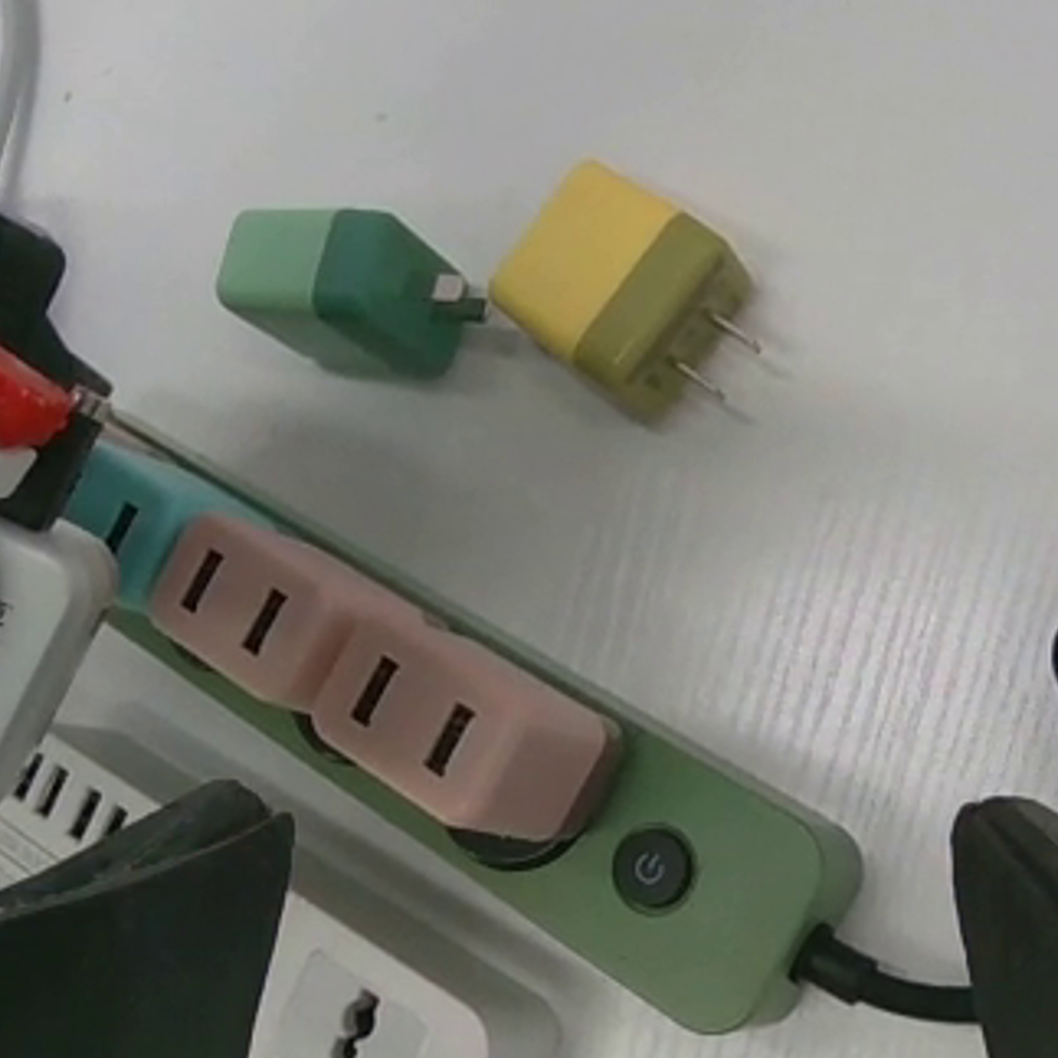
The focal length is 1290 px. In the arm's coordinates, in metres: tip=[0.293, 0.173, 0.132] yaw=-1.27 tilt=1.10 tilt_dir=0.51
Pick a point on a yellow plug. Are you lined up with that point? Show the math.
Yellow plug: at (627, 289)
Where the gripper would land if lowered straight down: (821, 853)
Gap right in the image ≈ -0.040 m
Gap up in the image ≈ 0.119 m
Image right, in the arm's axes = (cos(yaw), sin(yaw)) = (cos(-1.27), sin(-1.27)) = (0.296, -0.955)
Image up, in the arm's axes = (-sin(yaw), cos(yaw)) = (0.955, 0.296)
Move = gap right × image right + gap up × image up = -0.040 × (0.296, -0.955) + 0.119 × (0.955, 0.296) = (0.102, 0.073) m
New position = tip + move = (0.293, 0.173) + (0.102, 0.073) = (0.395, 0.246) m
Length of the move = √(0.102² + 0.073²) = 0.125 m
Lined up (within 0.02 m)? 0.125 ≥ 0.02, so no
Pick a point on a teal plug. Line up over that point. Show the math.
Teal plug: at (335, 283)
Where the gripper would land if lowered straight down: (821, 853)
Gap right in the image ≈ -0.105 m
Gap up in the image ≈ 0.126 m
Image right, in the arm's axes = (cos(yaw), sin(yaw)) = (cos(-1.27), sin(-1.27)) = (0.296, -0.955)
Image up, in the arm's axes = (-sin(yaw), cos(yaw)) = (0.955, 0.296)
Move = gap right × image right + gap up × image up = -0.105 × (0.296, -0.955) + 0.126 × (0.955, 0.296) = (0.089, 0.138) m
New position = tip + move = (0.293, 0.173) + (0.089, 0.138) = (0.382, 0.311) m
Length of the move = √(0.089² + 0.138²) = 0.164 m
Lined up already (within 0.02 m)? 0.164 ≥ 0.02, so no
